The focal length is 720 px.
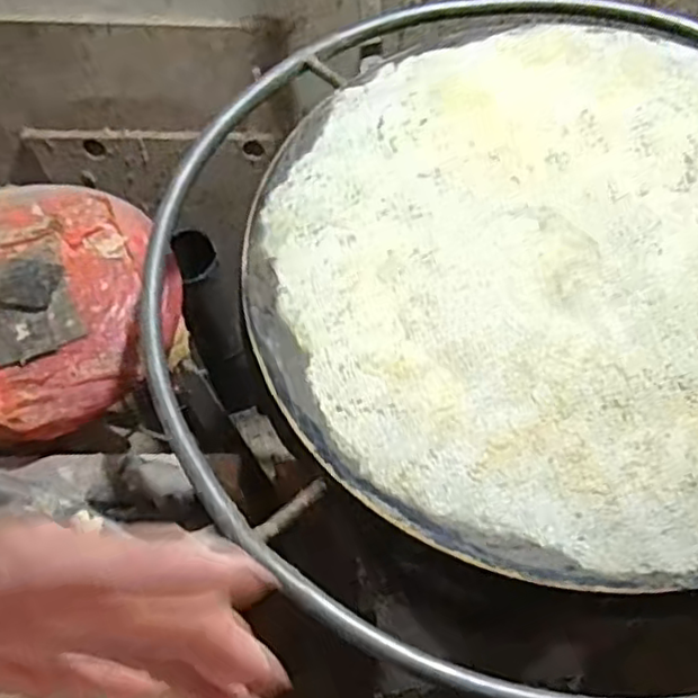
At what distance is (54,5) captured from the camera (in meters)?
1.088

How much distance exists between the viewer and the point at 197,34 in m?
1.110

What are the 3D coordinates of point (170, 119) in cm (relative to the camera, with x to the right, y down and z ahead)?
(-25.8, -33.1, 121.3)

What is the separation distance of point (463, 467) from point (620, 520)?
5.25 inches

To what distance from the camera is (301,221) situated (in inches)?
28.74

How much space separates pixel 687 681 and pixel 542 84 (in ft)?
3.218

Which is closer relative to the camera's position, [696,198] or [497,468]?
[497,468]

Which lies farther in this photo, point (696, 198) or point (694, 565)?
point (696, 198)

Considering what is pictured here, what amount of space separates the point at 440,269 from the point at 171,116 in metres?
0.680

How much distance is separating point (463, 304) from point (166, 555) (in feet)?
1.770

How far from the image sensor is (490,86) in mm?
796

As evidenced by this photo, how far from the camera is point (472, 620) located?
4.096 ft

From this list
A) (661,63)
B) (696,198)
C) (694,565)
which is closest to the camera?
(694,565)

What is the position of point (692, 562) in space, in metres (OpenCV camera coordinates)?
(0.270, 0.168, 0.517)

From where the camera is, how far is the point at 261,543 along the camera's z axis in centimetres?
57.4

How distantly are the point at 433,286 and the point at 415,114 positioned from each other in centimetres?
21.5

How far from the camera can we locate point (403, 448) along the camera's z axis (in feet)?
1.938

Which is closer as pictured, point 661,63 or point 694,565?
point 694,565

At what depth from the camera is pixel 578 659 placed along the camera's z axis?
1199 millimetres

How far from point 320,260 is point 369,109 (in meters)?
0.199

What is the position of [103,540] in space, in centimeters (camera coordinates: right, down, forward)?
(-4.8, 3.9, 14.5)

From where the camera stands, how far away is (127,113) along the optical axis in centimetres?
120.4

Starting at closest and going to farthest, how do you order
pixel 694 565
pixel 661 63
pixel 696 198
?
pixel 694 565 → pixel 696 198 → pixel 661 63
